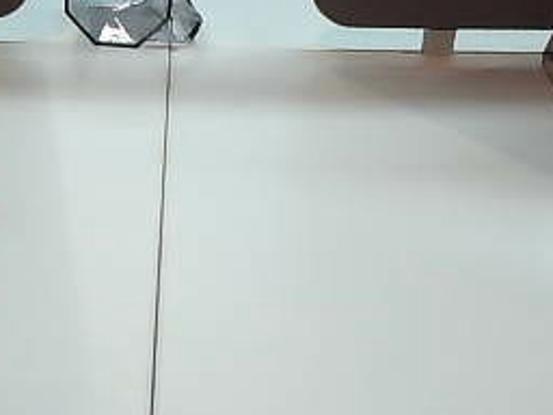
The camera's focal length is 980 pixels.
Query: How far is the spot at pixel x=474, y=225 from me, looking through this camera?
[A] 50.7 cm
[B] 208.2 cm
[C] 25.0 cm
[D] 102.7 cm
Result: A
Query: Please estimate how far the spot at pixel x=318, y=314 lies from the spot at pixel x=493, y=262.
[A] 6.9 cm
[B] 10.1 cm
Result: B
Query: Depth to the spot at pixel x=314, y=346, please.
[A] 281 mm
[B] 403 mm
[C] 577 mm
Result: B
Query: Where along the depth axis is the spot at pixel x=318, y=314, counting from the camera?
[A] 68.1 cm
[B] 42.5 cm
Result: B
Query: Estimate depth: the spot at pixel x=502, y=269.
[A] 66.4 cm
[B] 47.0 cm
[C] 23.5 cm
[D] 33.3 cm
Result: B
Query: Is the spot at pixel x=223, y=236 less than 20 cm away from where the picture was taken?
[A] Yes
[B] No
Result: B
